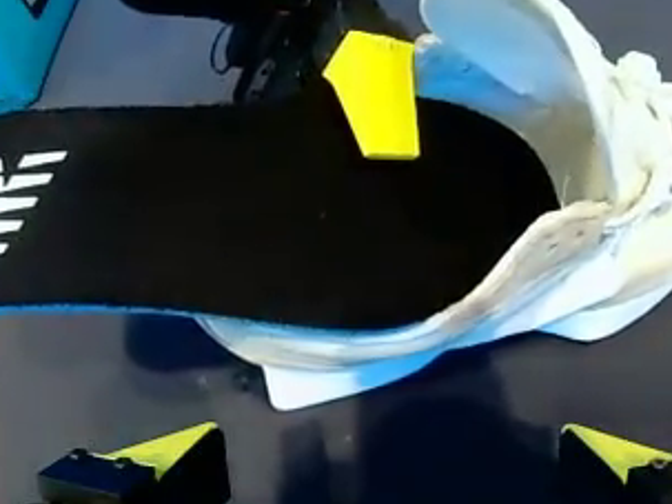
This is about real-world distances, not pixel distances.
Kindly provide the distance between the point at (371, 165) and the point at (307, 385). 11.1 cm
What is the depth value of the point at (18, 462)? 23.0 cm
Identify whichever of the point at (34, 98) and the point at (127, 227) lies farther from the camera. the point at (34, 98)
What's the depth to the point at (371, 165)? 14.2 cm
